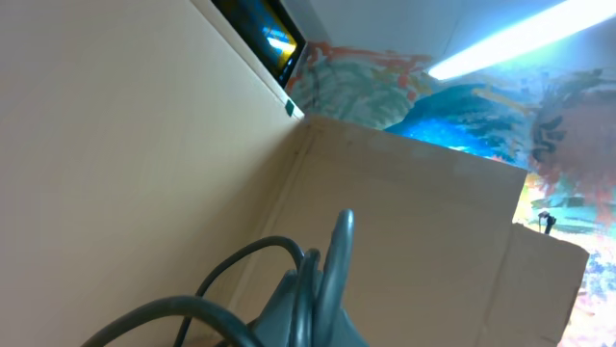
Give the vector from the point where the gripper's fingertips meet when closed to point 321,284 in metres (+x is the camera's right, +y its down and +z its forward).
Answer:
(0.004, -0.005, -0.015)

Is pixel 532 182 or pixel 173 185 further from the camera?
pixel 532 182

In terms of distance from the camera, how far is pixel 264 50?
345.2 cm

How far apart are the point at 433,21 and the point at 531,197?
64.82 inches

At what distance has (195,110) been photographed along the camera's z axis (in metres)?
0.693

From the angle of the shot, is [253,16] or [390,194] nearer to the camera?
[390,194]

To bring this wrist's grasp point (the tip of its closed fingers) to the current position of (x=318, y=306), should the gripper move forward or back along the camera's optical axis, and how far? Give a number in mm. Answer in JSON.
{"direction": "back", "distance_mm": 25}

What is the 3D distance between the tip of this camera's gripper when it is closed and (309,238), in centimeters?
89.9

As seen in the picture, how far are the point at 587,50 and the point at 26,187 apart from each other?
10.281ft

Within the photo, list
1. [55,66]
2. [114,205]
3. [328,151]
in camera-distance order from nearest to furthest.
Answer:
[55,66] → [114,205] → [328,151]

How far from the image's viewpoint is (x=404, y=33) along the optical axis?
299.5cm

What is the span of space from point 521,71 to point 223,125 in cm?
269.0

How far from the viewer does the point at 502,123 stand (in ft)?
8.050

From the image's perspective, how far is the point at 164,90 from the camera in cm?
61.3

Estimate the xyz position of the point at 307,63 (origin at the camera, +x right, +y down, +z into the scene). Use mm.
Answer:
(-13, -1327, 3714)

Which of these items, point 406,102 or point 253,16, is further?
point 253,16

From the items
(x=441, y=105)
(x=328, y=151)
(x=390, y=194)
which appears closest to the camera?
(x=390, y=194)

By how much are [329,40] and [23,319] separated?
3.793 m

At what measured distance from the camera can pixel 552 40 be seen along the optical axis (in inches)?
68.16

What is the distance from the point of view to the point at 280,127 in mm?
987

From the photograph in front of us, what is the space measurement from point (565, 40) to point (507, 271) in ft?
7.798

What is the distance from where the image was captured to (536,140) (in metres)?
2.291

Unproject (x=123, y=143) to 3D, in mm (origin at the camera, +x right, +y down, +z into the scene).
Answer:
(-340, -58, 571)

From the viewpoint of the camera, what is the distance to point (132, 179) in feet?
1.982

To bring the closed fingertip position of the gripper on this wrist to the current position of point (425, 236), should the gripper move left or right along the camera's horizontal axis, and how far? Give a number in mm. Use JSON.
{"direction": "right", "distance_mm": 320}

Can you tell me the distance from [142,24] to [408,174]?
0.744 metres

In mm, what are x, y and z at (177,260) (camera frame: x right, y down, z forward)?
(-321, 211, 763)
